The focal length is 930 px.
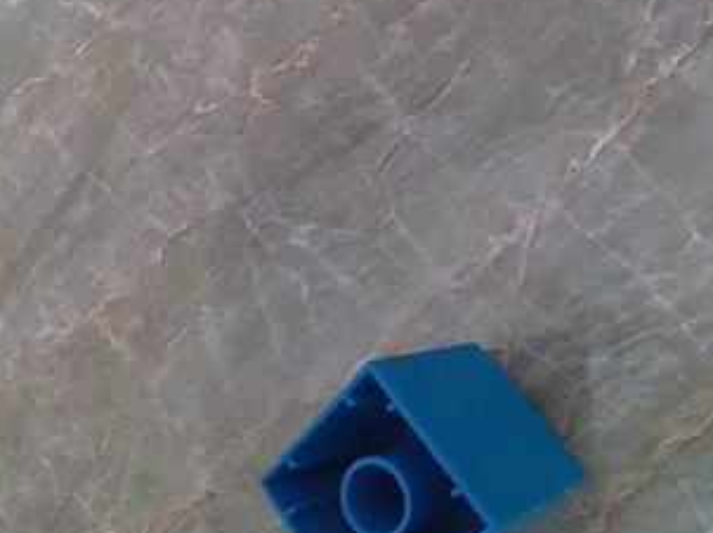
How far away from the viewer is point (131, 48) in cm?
23.7

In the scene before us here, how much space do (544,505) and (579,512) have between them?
24 mm

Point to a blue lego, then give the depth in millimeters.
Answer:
[428,479], 149 millimeters

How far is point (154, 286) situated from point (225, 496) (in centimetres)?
5.4

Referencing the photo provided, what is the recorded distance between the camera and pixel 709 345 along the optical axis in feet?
0.522

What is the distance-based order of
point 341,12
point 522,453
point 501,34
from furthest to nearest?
point 341,12 > point 501,34 > point 522,453

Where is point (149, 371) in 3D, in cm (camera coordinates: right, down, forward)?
(-5.1, 2.6, 23.4)

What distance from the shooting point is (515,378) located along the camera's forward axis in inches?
7.05

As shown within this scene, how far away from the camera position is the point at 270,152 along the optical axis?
212 millimetres

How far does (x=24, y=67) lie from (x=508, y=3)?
15.1 cm

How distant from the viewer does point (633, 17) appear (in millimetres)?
165

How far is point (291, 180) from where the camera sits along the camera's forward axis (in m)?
0.208

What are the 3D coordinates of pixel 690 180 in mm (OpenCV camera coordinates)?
(59, -15, 160)

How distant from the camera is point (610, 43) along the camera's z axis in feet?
0.549

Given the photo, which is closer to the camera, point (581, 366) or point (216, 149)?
point (581, 366)

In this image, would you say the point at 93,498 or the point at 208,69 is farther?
the point at 93,498

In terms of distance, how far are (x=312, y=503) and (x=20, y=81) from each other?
16.5 cm

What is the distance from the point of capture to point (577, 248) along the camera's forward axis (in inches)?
6.77
